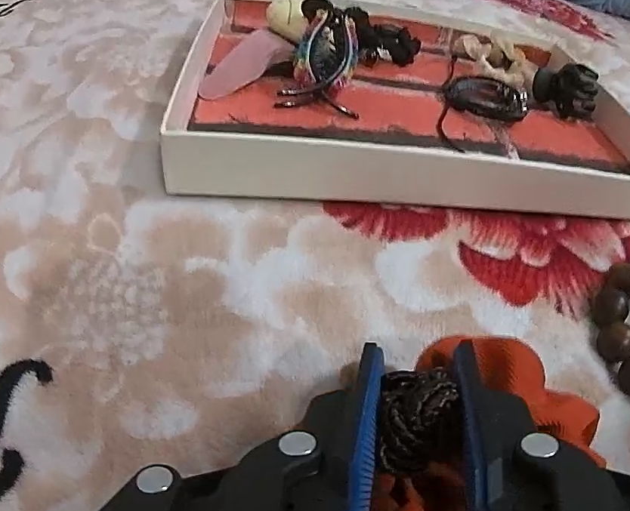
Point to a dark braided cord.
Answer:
[413, 418]

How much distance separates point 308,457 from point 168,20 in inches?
15.73

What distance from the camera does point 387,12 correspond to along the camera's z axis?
0.373m

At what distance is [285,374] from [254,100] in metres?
0.183

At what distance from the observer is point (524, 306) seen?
196mm

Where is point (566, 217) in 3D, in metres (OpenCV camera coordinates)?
(0.149, -0.022, 0.249)

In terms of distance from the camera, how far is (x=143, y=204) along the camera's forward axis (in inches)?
8.34

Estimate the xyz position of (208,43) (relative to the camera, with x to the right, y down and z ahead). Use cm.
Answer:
(-8.2, -14.9, 30.7)

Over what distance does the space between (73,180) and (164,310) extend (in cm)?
9.6

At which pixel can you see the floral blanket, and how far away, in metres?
(39, 214), 0.197 metres

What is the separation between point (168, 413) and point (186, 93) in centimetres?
16.8

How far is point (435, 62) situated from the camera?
1.198 ft

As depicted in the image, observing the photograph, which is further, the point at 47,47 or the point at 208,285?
the point at 47,47

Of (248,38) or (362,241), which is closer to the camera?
(362,241)

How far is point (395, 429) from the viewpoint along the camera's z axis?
0.101m

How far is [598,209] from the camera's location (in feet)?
0.792

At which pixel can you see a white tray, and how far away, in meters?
(417,177), 0.216 meters

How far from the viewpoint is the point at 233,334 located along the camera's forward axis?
0.572 feet

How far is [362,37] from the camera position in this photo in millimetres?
330

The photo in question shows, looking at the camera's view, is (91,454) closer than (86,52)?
Yes
